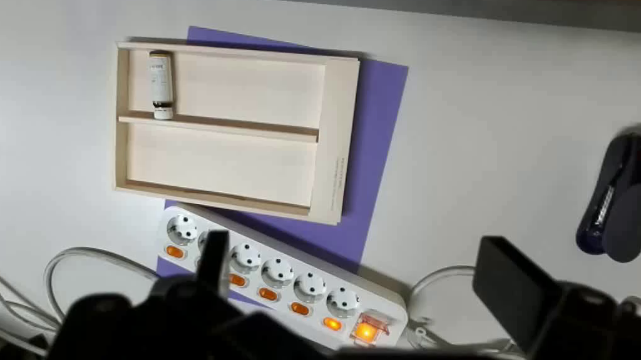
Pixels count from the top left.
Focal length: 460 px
From the viewpoint of this photo, the white power strip is 21 inches away.
Width-wise, the shallow wooden tray comes in at 7 inches.
The estimated length of the shallow wooden tray is 11 inches.
A straight line from the white power strip at (294, 264) to the small switch at (332, 324) would be 3 inches long.
As the crow flies, the shallow wooden tray at (333, 140) to the small bottle at (161, 84) is 8 inches.
